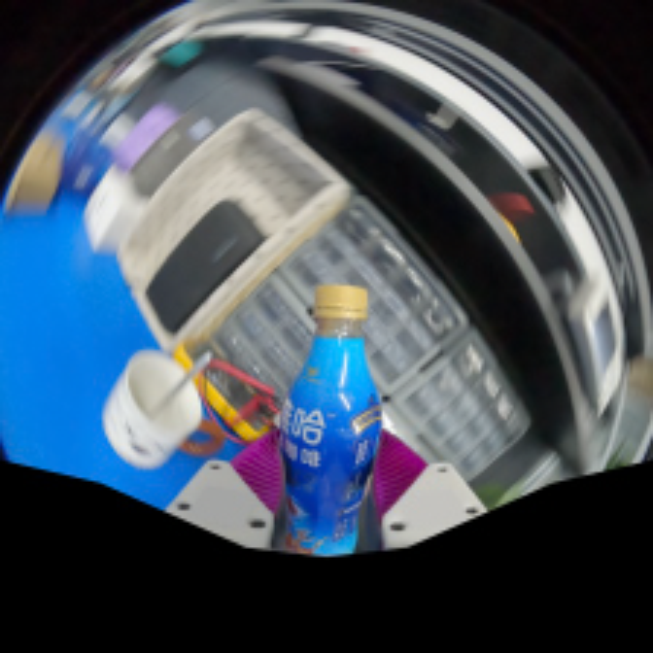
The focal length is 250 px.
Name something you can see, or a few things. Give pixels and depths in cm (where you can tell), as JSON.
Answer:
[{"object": "white cup", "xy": [153, 409], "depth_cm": 18.4}, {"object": "yellow-orange cap", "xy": [342, 298]}, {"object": "wire rack", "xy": [438, 336]}, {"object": "blue plastic bottle", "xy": [327, 438], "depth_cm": 9.7}]

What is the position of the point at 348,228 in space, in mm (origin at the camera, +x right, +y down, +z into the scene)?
(32, -153, 384)

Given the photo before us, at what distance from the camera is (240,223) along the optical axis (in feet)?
1.01

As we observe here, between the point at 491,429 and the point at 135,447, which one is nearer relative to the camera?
the point at 135,447

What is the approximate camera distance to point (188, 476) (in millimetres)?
215

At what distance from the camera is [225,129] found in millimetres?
301

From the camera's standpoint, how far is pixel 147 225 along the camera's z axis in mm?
356

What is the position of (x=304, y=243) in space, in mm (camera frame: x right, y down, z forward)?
(-38, -131, 393)

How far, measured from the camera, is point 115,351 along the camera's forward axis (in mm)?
235

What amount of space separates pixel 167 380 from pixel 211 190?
1.190 feet

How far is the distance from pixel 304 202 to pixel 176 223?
0.850 feet

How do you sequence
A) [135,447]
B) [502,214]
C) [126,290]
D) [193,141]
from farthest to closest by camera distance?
[193,141] → [126,290] → [502,214] → [135,447]

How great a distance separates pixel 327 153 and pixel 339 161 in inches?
1.56

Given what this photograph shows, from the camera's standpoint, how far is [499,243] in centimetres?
23.7

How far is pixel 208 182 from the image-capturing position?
0.39 metres

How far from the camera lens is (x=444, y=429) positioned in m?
0.40

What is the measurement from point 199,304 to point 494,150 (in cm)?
57.3
